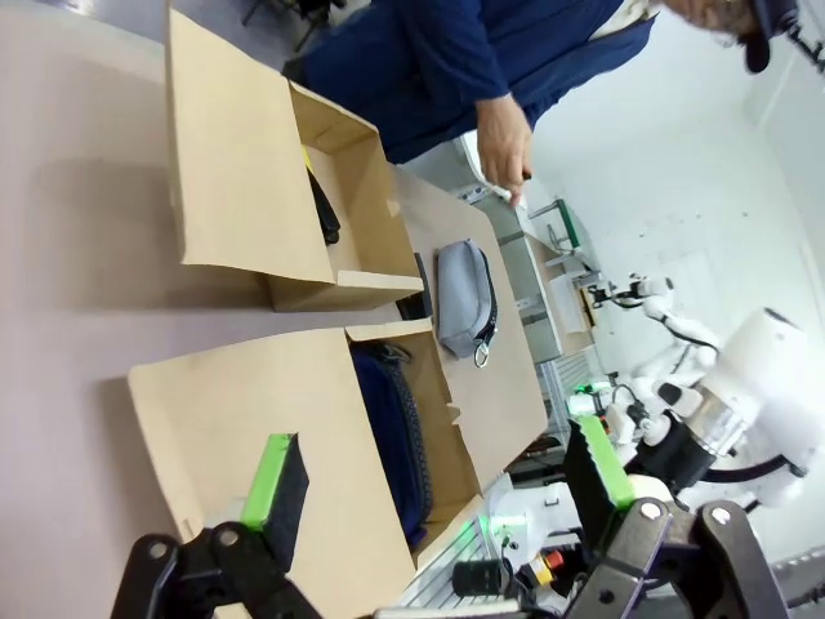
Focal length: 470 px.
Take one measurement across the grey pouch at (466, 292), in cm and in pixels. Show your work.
Real size ≈ 20.9 cm
Edge pixels: (465, 240), (468, 356)
Apparent size = √((468 − 465)² + (356 − 240)²) = 116 px
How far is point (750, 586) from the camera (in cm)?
6.3
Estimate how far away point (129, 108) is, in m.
0.361
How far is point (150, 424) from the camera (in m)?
0.267
